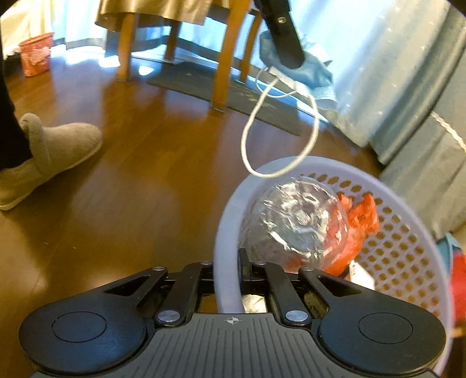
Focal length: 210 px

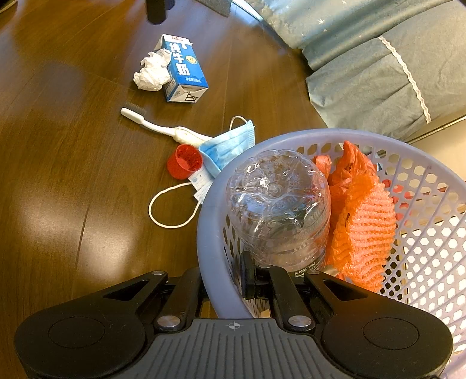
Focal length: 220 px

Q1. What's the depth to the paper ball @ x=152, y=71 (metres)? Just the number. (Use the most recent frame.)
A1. 0.299

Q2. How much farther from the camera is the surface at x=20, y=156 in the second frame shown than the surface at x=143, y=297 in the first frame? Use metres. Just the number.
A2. 0.103

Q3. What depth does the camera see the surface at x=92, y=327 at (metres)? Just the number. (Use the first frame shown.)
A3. 0.047

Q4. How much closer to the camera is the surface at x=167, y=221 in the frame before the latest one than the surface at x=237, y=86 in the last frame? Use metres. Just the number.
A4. 0.225

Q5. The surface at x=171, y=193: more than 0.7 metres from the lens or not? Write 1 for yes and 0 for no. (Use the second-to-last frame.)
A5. 0

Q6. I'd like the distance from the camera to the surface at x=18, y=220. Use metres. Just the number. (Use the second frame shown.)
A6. 0.146

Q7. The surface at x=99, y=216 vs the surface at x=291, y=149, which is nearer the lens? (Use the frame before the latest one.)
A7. surface at x=99, y=216

